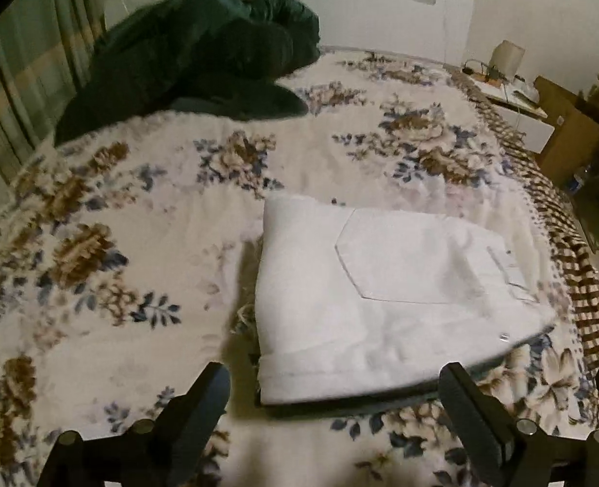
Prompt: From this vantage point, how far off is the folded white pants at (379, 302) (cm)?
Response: ~24.7 cm

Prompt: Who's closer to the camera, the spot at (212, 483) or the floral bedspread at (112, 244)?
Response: The spot at (212, 483)

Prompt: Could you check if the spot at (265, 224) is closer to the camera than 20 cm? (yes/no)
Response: No

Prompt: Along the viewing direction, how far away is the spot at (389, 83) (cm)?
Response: ~92.2 cm

